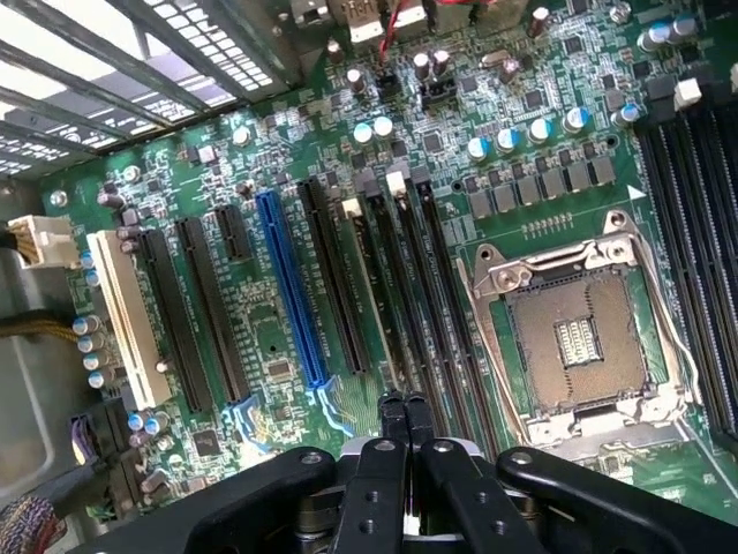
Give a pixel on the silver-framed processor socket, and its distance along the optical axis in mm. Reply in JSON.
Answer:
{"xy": [572, 336], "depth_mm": 196}

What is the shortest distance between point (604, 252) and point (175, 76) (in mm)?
184

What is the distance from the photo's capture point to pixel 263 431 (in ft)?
0.72

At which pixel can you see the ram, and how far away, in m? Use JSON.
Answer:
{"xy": [371, 296], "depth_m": 0.202}

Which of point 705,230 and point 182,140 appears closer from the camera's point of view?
point 705,230

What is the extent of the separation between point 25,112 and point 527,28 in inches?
7.83

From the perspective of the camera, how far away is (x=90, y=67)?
149 millimetres

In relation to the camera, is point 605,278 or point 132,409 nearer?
point 605,278

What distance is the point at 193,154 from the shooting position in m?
0.21

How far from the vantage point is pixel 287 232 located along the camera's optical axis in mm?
208

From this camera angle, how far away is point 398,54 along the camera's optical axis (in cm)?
19.7

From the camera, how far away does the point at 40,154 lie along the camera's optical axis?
0.20m

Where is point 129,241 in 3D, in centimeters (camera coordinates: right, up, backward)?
(-11.2, 1.9, -21.2)

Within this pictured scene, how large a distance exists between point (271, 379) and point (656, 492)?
0.592 feet

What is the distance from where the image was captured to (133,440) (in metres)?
0.22

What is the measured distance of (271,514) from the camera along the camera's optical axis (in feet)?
0.30

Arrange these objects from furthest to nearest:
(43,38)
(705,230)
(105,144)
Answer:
(105,144), (705,230), (43,38)

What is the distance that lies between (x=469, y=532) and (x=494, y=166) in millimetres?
157

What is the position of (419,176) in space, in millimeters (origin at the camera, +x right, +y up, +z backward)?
(20, 42, -182)
